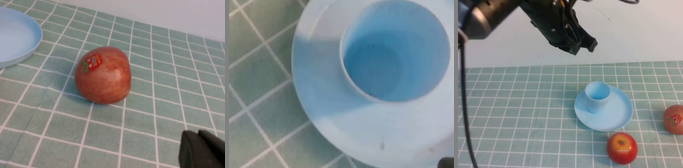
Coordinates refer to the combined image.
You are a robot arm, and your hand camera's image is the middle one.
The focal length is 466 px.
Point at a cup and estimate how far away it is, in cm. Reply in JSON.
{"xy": [395, 50], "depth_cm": 42.1}
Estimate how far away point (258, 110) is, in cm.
42.2
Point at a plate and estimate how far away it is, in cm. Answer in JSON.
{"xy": [325, 77], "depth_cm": 41.8}
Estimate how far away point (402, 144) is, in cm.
40.9
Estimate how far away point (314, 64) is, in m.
0.419
